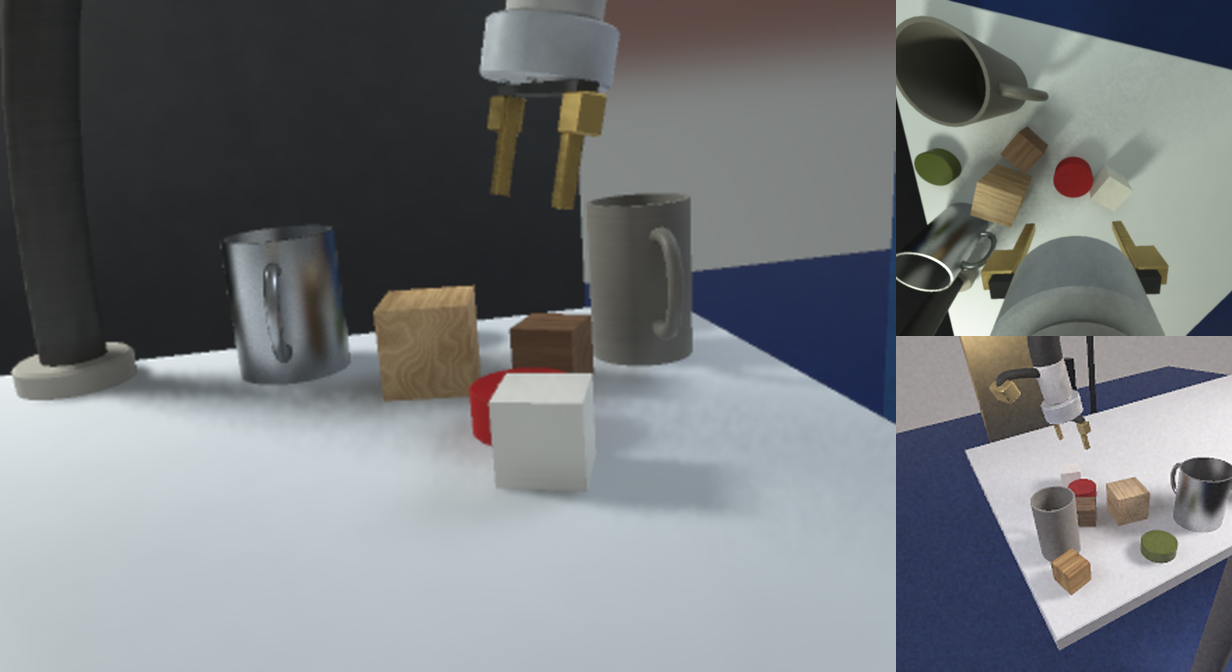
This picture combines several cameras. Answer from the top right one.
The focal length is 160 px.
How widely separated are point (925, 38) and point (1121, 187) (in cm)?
24.9

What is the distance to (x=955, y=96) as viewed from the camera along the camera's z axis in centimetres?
18.0

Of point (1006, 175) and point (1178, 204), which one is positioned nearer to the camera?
point (1006, 175)

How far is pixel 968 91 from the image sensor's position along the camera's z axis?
20.4 centimetres

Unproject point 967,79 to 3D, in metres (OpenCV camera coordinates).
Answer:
(-0.117, -0.108, 0.202)

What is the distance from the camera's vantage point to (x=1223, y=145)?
0.237 metres

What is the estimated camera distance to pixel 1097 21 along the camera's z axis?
90.9cm

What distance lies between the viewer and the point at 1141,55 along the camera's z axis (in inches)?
7.79

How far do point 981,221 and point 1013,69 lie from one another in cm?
26.3

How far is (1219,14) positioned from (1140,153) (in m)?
1.288

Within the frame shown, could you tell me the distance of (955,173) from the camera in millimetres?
265

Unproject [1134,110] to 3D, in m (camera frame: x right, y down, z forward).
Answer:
(0.104, -0.082, 0.225)

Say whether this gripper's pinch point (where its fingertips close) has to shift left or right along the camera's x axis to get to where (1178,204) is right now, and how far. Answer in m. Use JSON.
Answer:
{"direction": "right", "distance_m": 0.206}

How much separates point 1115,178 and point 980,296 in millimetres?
491

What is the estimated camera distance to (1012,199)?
227mm

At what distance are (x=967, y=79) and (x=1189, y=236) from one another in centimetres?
47.0

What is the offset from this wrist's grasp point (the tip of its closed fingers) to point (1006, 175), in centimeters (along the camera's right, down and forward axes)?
(-9.8, -4.2, 10.3)

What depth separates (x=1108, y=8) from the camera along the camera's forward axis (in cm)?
88.2

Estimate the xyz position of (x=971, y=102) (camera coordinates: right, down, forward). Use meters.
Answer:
(-0.111, -0.080, 0.201)

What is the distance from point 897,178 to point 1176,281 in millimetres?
932

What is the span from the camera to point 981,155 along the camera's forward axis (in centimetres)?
26.9
